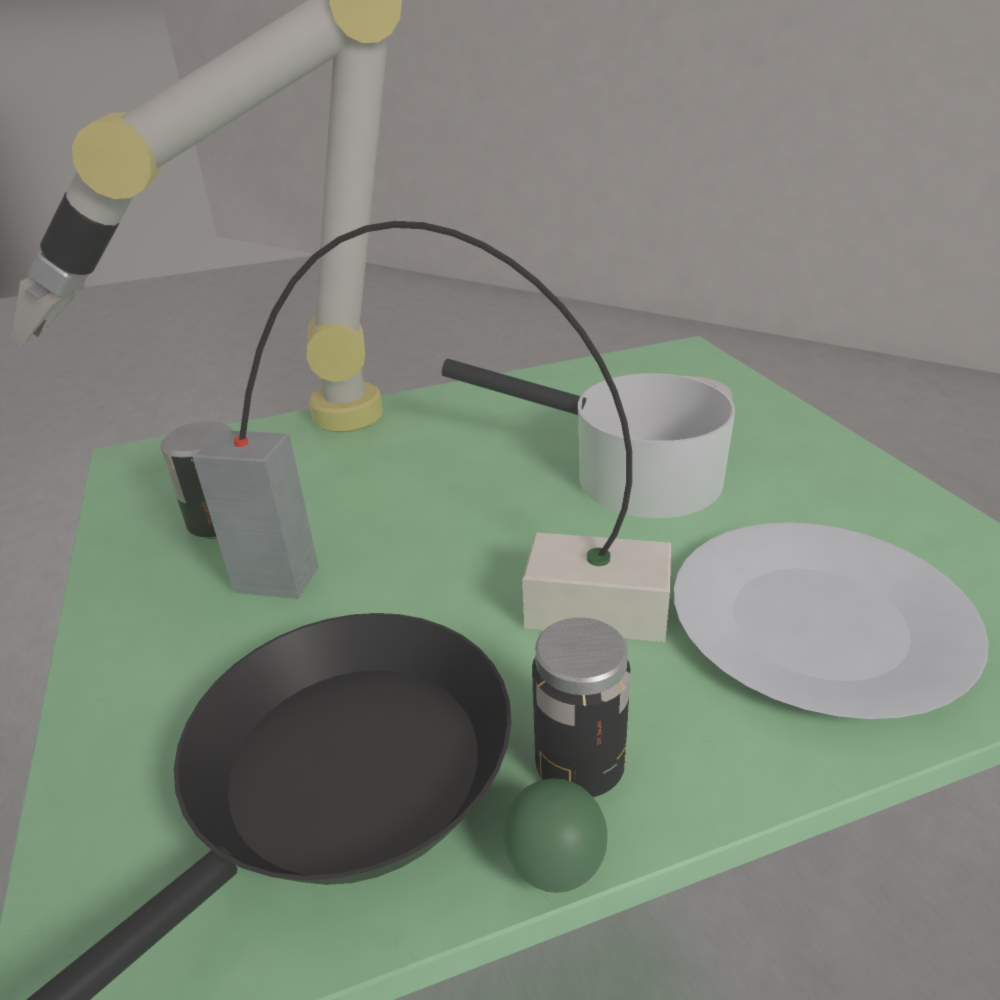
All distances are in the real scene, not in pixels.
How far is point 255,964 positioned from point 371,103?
0.822m

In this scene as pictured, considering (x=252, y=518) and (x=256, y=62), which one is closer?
(x=252, y=518)

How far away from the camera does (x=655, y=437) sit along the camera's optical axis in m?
0.970

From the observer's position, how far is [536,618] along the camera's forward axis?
69.5 cm

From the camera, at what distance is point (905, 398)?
9.424 feet

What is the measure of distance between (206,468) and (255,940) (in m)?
0.380

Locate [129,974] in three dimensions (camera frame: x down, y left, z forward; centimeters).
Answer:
(28.5, 22.3, 46.9)

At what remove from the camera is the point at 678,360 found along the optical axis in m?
1.194

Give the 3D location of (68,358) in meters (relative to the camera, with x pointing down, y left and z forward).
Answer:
(-0.656, 2.000, 3.615)

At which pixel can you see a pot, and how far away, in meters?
(650, 416), 0.957 meters

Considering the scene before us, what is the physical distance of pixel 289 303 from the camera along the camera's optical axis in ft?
13.545

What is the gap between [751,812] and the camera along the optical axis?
54.0cm

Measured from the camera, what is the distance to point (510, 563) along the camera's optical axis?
0.789 m

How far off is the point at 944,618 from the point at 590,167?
333.4cm

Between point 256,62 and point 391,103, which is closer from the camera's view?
point 256,62

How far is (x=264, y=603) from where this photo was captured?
0.755 meters

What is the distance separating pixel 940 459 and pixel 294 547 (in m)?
2.395

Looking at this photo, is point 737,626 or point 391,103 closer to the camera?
point 737,626

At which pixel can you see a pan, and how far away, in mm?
(321,767), 585 mm
